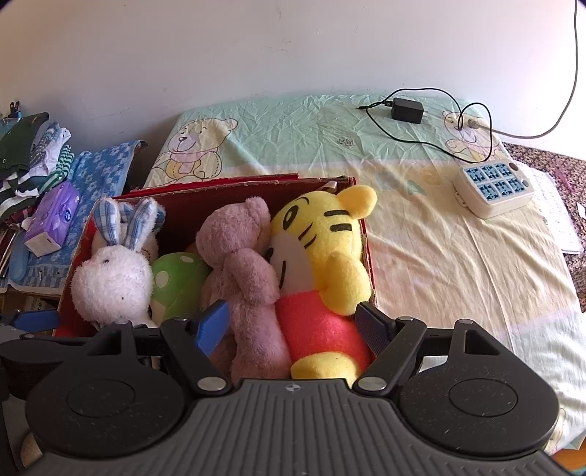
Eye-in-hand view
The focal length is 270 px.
Can the camera see the bed sheet right now? Answer yes or no. -> yes
Distance between the white power strip at pixel (x=492, y=189) and the point at (x=83, y=121) please
Use a full sentence. -> From the white power strip at pixel (x=492, y=189) to the point at (x=83, y=121) it is 101.3 centimeters.
